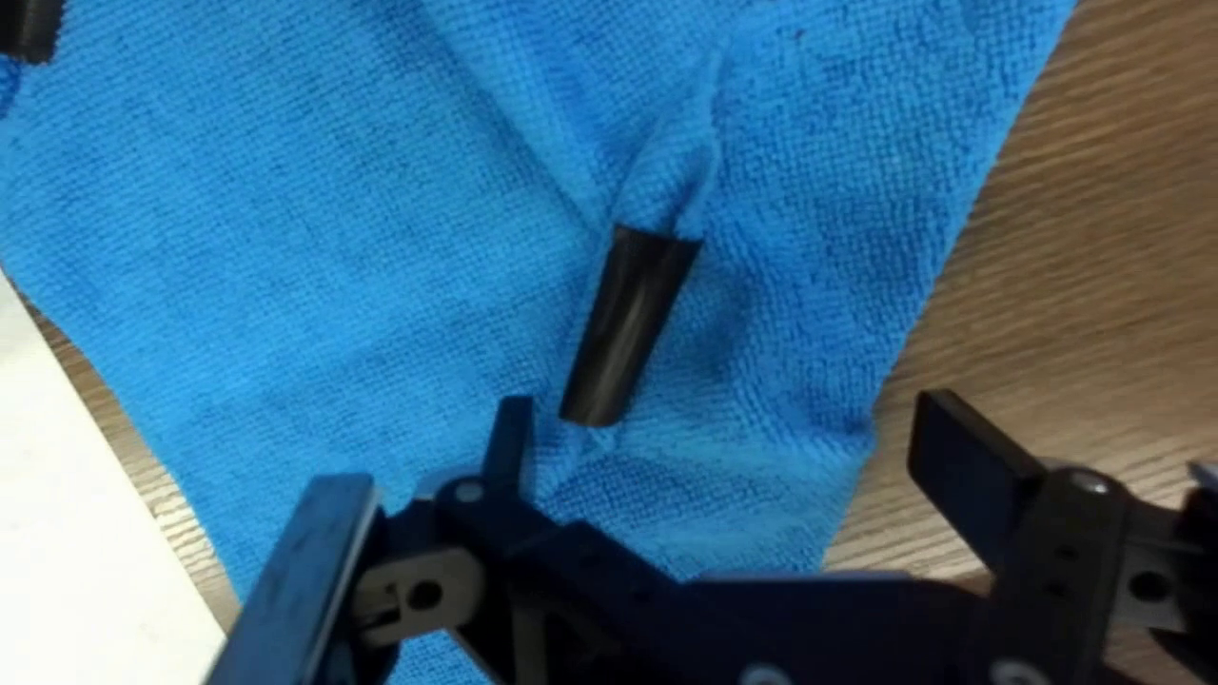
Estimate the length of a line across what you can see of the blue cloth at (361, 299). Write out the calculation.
True size ≈ 21.1 cm
Endpoints: (29, 299), (925, 299)
Apparent size = 925 - 29 = 896 px
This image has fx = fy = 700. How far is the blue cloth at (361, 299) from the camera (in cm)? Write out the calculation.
Depth = focal length * true size / apparent size = 700 * 21.1 / 896 = 16.5 cm
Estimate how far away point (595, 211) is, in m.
0.150
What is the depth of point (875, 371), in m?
0.157
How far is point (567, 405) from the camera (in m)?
0.157
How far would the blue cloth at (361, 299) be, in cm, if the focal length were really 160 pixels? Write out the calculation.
Depth = focal length * true size / apparent size = 160 * 21.1 / 896 = 3.8 cm
